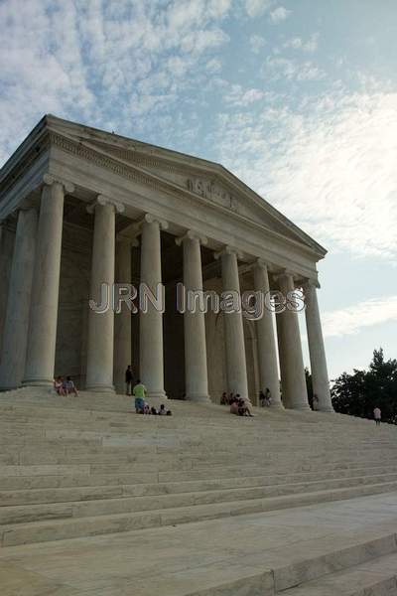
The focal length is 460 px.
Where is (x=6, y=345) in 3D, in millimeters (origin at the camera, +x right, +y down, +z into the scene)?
(-12231, 3002, 29125)

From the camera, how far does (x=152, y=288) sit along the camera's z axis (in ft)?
110

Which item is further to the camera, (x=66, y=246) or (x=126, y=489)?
(x=66, y=246)

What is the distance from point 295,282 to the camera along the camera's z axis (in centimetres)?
5038

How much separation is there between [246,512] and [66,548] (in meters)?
6.23

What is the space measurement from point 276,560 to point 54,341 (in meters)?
22.5

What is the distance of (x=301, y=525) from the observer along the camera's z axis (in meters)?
10.5

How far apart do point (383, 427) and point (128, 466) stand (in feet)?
94.4

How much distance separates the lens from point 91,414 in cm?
1978

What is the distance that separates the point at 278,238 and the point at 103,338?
23396 mm

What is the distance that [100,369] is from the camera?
95.2 ft

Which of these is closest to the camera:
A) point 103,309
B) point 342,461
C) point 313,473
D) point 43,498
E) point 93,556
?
point 93,556

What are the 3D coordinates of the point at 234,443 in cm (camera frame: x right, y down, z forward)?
(159, 639, 2009)

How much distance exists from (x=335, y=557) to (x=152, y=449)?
33.0 ft

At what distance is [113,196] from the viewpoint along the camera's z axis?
108ft

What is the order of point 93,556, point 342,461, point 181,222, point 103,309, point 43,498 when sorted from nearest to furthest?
point 93,556, point 43,498, point 342,461, point 103,309, point 181,222

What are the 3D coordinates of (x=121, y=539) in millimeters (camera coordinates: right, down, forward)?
(-1561, 4905, 9281)

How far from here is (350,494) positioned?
17.2 metres

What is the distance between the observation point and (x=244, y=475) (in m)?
17.0

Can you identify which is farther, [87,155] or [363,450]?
[87,155]

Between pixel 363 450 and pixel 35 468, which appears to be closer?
pixel 35 468

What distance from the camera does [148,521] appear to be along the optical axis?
1092 centimetres

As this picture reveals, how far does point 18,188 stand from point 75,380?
16647mm
